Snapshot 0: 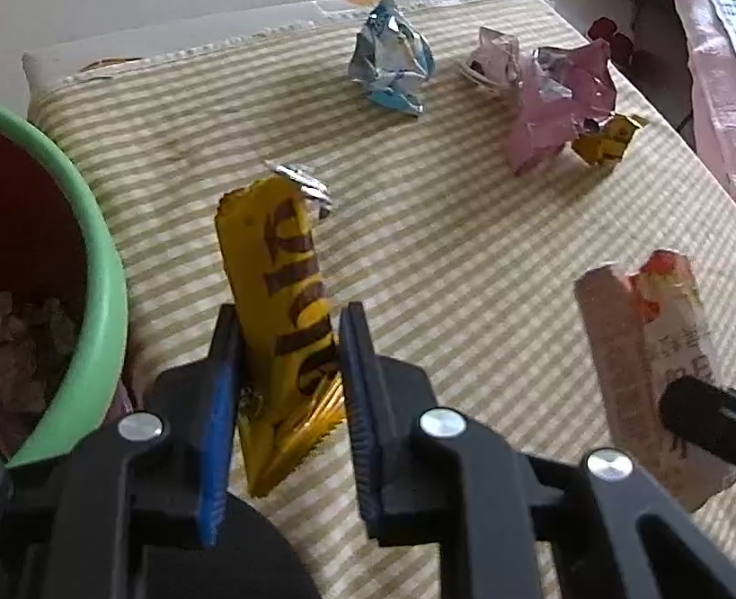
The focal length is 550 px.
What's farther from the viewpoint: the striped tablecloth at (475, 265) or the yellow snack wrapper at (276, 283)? striped tablecloth
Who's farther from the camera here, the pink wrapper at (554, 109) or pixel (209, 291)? pink wrapper at (554, 109)
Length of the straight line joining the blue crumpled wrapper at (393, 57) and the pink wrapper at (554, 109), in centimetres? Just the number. 11.6
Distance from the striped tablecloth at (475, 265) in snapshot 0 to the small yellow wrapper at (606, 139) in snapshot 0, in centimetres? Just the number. 17.9
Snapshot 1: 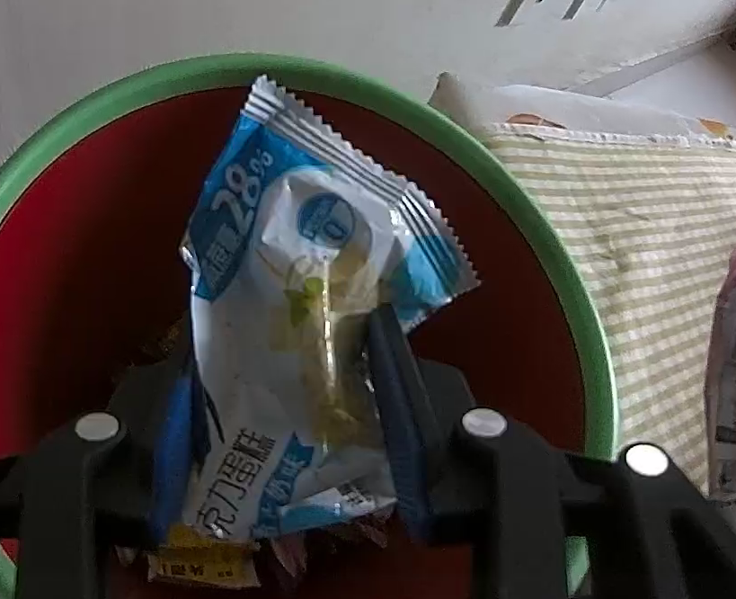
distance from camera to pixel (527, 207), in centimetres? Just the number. 22.5
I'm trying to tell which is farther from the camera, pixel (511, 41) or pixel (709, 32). pixel (709, 32)
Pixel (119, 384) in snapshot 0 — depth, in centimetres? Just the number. 20.6
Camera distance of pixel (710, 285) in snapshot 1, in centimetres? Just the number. 30.1
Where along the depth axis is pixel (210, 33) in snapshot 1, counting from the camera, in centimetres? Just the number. 36.6
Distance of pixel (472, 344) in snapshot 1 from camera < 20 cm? No.
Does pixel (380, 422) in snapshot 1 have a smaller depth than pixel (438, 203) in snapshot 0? Yes.
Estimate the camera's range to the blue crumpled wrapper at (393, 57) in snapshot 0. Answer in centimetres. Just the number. 34.4
